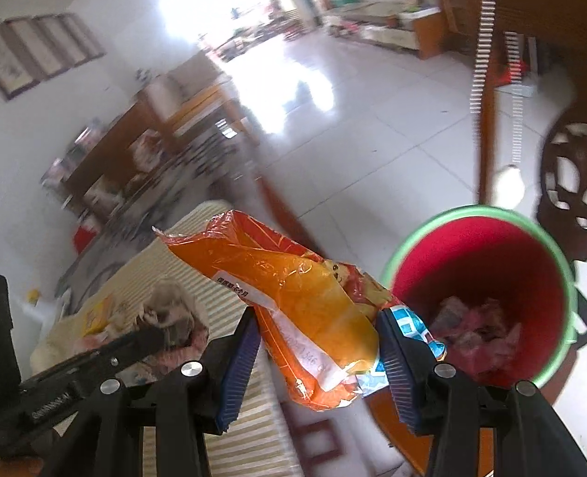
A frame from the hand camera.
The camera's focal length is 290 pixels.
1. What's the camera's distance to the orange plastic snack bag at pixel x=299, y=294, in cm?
The orange plastic snack bag at pixel x=299, y=294 sits about 10.9 centimeters away.
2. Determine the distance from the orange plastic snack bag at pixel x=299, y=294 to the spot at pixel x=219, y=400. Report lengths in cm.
Roughly 5.1 centimeters.
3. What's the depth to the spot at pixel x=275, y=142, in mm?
The camera is 2031 millimeters from the spot at pixel x=275, y=142.
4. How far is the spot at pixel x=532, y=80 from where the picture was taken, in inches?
Close to 42.6 inches.
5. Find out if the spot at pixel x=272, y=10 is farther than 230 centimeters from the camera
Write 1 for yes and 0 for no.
1
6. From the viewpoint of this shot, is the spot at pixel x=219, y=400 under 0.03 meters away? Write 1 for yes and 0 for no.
0
